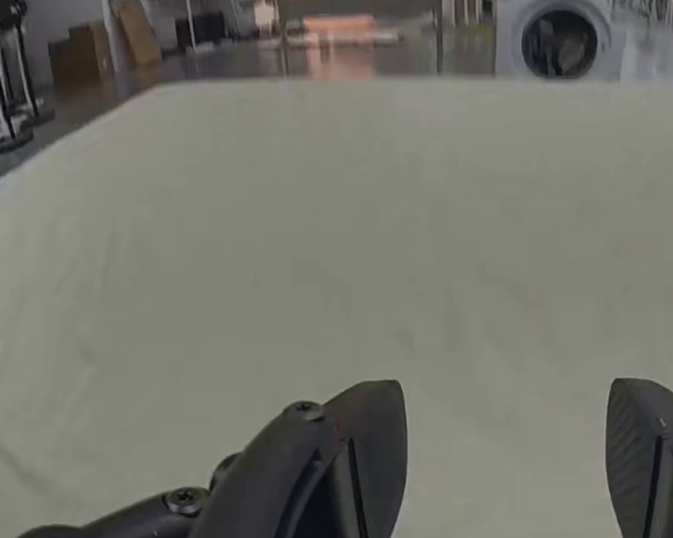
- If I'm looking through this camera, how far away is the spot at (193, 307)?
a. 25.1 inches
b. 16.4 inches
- b
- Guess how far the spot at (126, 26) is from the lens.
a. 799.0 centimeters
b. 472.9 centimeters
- b
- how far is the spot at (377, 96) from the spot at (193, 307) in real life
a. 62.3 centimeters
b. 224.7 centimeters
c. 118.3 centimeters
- a
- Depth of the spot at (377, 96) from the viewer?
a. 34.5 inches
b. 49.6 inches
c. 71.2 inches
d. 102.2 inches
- a
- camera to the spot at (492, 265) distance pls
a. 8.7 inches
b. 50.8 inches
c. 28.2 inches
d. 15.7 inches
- d
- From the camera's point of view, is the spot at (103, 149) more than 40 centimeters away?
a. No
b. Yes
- b
